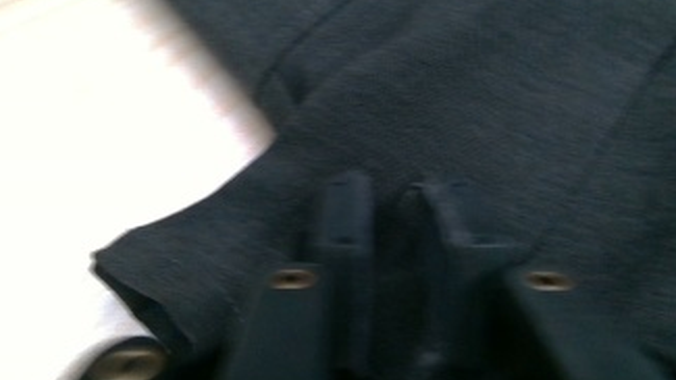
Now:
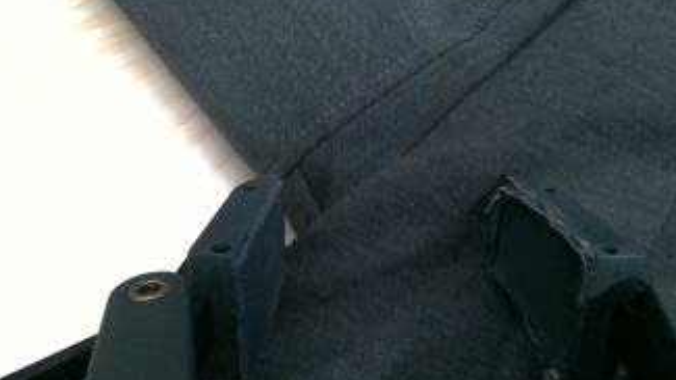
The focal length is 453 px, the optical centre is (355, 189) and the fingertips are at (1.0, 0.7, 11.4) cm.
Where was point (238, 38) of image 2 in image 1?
out of view
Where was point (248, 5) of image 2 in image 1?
out of view
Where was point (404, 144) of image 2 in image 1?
[374, 42]
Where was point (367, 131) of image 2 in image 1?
[339, 31]
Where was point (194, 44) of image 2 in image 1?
out of view
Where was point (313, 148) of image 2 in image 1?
[288, 49]
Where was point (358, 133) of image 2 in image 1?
[331, 33]
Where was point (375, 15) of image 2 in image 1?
out of view
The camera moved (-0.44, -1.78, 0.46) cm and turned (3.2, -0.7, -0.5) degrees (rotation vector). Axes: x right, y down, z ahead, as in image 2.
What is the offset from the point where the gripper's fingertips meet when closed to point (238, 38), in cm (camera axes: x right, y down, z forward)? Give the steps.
Match in image 1: out of view, so can't triangulate
Estimated depth ≈ 13.8 cm
Right of the camera = (x - centre x) × depth / focal length = (238 - 355) × 13.8 / 453 = -3.6 cm
Down from the camera = (y - centre y) × depth / focal length = (38 - 189) × 13.8 / 453 = -4.6 cm
From the fingertips = (right, down, depth) - fingertips = (-3.6, -4.6, 13.8) - (1.0, 0.7, 11.4) = (-4.6, -5.3, 2.4) cm
Would the fingertips close on that exact spot? no
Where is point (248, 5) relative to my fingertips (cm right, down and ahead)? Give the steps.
Match in image 1: out of view, so can't triangulate
Estimated depth ≈ 14.4 cm
Right of the camera = (x - centre x) × depth / focal length = (248 - 355) × 14.4 / 453 = -3.4 cm
Down from the camera = (y - centre y) × depth / focal length = (5 - 189) × 14.4 / 453 = -5.8 cm
From the fingertips = (right, down, depth) - fingertips = (-3.4, -5.8, 14.4) - (1.0, 0.7, 11.4) = (-4.4, -6.5, 3.0) cm
Would the fingertips close on that exact spot? no
